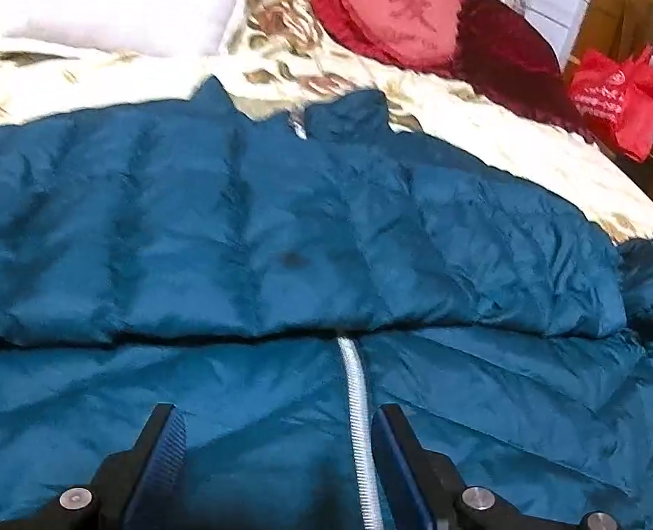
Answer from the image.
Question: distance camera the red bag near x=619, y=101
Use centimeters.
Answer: about 101.5 centimeters

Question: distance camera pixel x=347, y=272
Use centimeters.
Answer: about 22.1 centimeters

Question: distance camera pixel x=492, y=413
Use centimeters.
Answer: about 19.7 centimeters

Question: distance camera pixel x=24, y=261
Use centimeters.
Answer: about 18.3 centimeters

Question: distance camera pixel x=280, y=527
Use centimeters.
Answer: about 13.9 centimeters

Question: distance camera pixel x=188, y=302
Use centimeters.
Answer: about 18.6 centimeters

